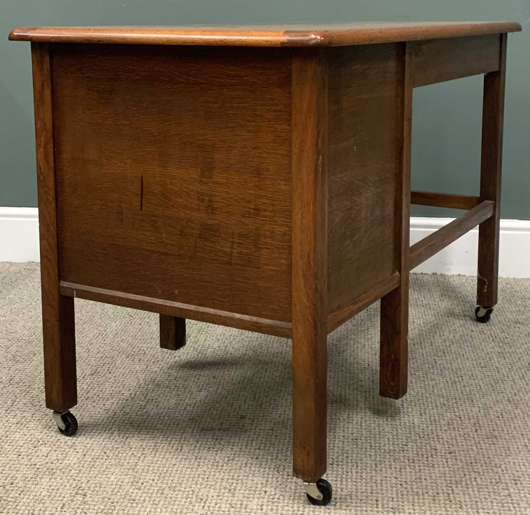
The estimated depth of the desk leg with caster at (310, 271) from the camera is 2.13m.
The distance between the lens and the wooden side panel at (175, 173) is 2.25m.
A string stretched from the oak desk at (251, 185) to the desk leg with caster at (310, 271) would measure 0.18m.
